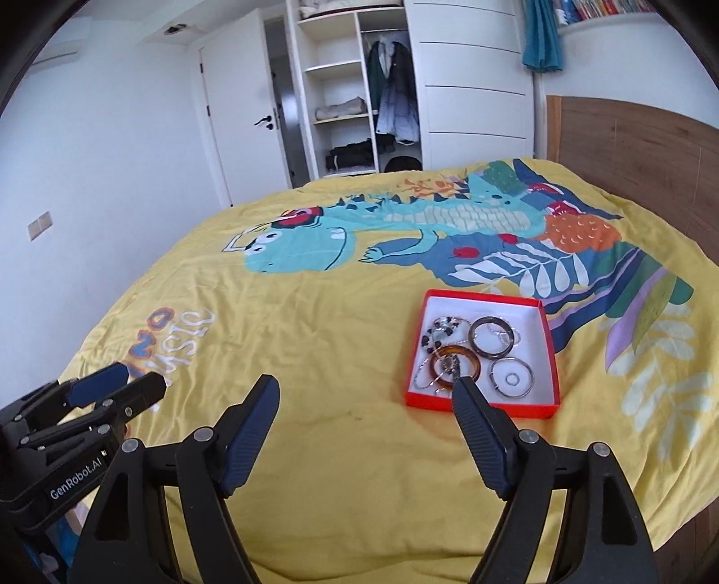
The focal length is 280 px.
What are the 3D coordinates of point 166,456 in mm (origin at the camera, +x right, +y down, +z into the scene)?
(-66, 49, 64)

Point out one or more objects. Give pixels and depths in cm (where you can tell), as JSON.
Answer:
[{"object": "silver ring bangle", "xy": [512, 378]}, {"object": "shallow red box", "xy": [551, 355], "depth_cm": 32.8}, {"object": "dark bangle", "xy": [492, 344]}, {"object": "wooden headboard", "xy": [629, 148]}, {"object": "amber bangle", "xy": [437, 353]}, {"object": "yellow dinosaur bedspread", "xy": [315, 315], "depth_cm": 51.0}]

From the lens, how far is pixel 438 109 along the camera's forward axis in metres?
1.256

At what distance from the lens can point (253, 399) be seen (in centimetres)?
9.3

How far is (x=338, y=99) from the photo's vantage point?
1648 millimetres

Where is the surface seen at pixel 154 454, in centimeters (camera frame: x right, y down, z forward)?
(-7.2, 5.0, 6.4)

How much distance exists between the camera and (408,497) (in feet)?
0.799

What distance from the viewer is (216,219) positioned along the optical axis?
1195 millimetres

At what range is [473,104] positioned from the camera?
1203 millimetres

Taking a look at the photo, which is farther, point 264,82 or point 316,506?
point 264,82

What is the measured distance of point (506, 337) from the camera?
0.404m

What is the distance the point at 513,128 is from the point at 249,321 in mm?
1750

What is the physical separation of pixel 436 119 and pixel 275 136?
1.109m

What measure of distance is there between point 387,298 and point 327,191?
80.3cm

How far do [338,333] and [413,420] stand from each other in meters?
0.205

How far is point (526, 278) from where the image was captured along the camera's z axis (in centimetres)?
50.0

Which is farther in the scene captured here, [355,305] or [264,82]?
[264,82]

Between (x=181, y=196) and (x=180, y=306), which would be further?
(x=181, y=196)
